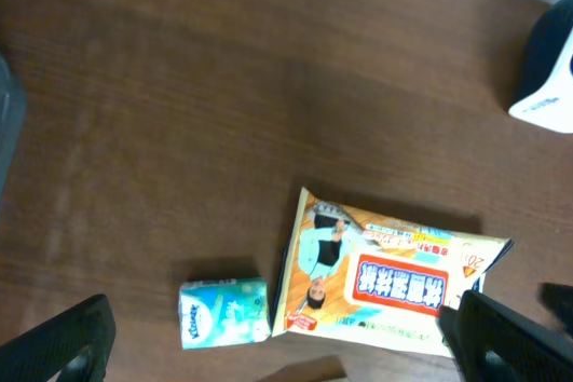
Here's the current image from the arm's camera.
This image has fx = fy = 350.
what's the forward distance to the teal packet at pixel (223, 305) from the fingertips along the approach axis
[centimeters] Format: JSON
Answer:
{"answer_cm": 15.1}
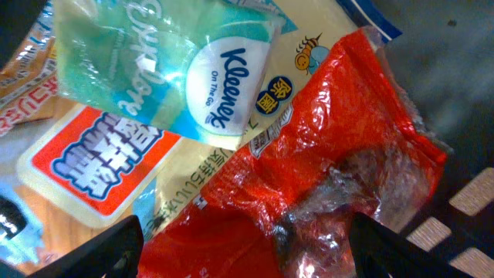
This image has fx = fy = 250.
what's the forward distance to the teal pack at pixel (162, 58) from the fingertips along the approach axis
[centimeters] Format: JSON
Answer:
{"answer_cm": 2.6}
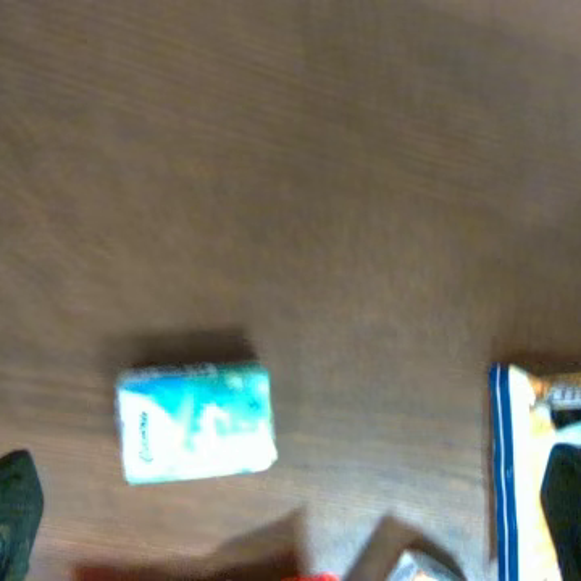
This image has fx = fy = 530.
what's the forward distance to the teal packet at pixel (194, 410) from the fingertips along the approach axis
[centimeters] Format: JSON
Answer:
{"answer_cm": 13.4}
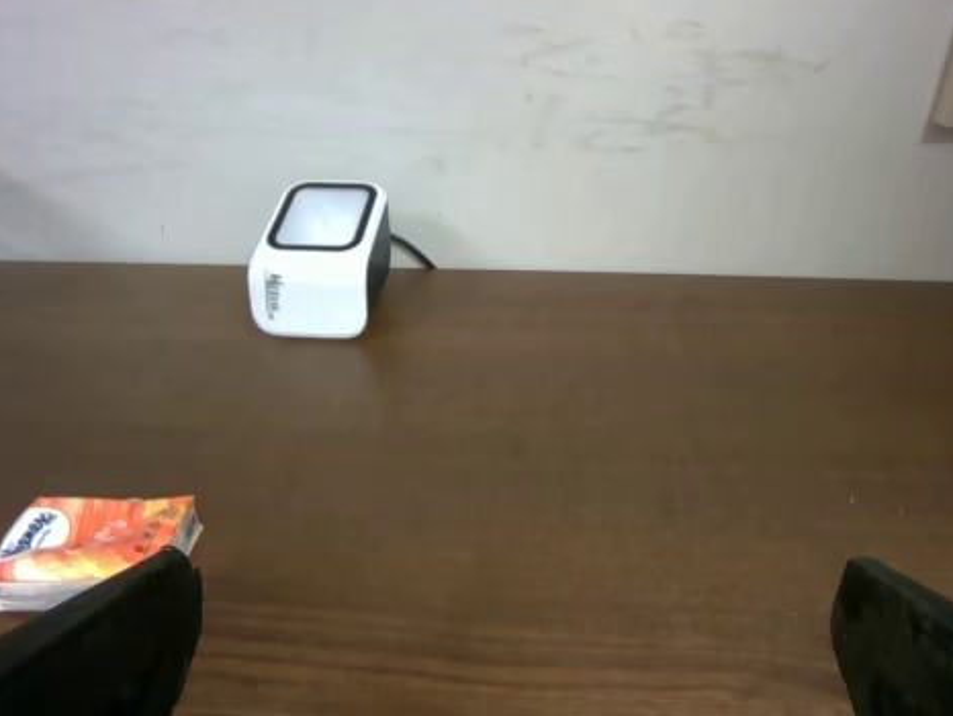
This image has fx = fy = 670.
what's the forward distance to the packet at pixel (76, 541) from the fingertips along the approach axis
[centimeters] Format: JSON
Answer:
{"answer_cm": 15.5}
